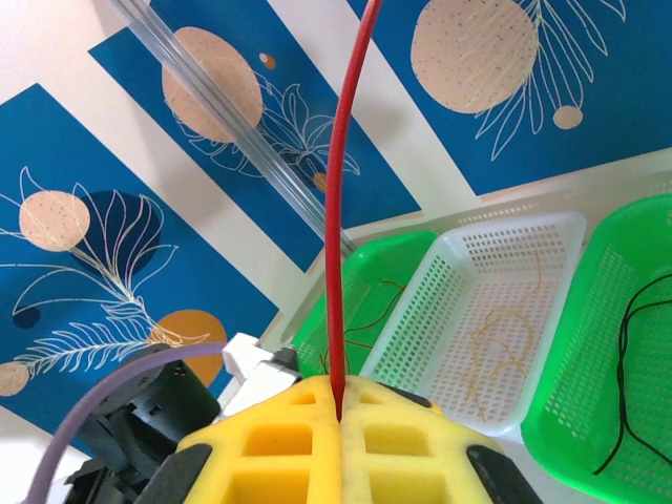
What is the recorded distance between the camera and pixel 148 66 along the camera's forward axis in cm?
81.4

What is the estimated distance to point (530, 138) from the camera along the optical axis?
60.1 cm

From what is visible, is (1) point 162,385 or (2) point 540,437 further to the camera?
(2) point 540,437

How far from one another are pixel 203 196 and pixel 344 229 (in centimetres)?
34.7

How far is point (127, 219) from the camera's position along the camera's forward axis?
2.488ft

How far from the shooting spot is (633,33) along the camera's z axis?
1.478 feet

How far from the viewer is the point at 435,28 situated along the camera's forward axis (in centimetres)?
55.5

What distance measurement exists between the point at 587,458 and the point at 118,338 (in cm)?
71.6

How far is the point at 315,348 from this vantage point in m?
0.86

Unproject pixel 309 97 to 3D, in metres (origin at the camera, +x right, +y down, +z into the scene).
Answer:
(-0.045, -0.286, 0.760)

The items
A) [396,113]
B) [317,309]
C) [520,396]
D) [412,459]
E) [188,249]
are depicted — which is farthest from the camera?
[317,309]

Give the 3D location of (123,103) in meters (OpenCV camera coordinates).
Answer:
(-0.400, -0.282, 0.777)

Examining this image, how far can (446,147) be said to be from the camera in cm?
69.1

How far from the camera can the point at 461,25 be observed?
53.5 cm

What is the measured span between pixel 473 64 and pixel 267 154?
0.50m

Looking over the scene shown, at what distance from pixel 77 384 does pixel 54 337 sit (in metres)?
0.09

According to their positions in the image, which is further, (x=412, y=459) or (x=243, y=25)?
(x=243, y=25)

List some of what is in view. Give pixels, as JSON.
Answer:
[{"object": "red cable", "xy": [336, 210]}]
